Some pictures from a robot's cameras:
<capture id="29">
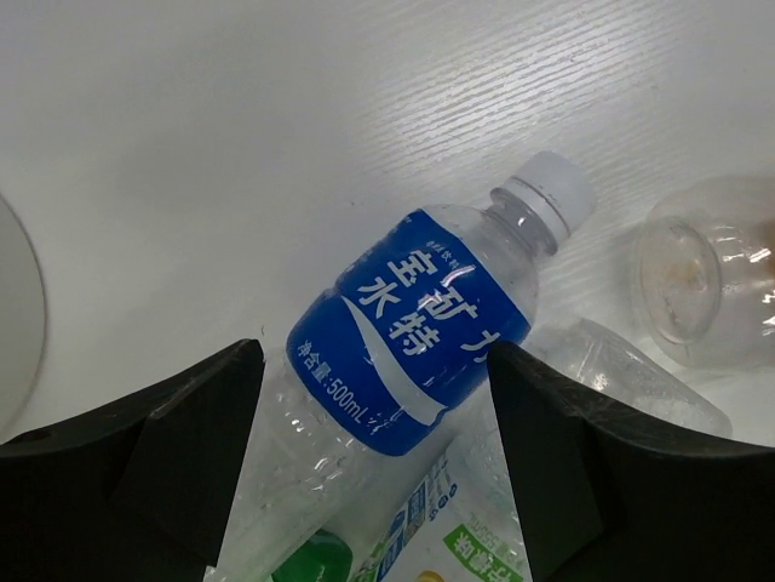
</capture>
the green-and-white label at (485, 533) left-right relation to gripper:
Right.
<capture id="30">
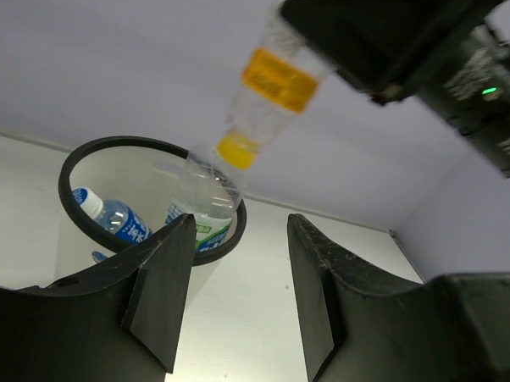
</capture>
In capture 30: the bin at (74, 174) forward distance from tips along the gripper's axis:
13.0 cm.
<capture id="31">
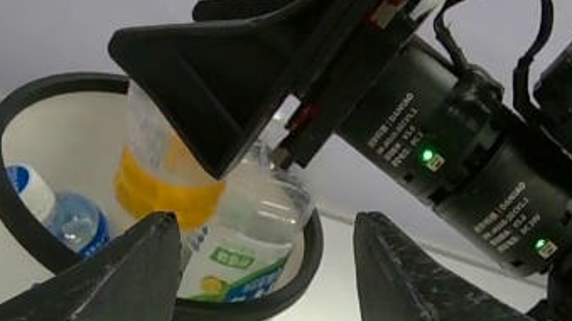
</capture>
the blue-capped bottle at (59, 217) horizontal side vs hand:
Left.
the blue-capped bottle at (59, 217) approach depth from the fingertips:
12.3 cm.
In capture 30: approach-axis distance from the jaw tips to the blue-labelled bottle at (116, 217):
11.5 cm.
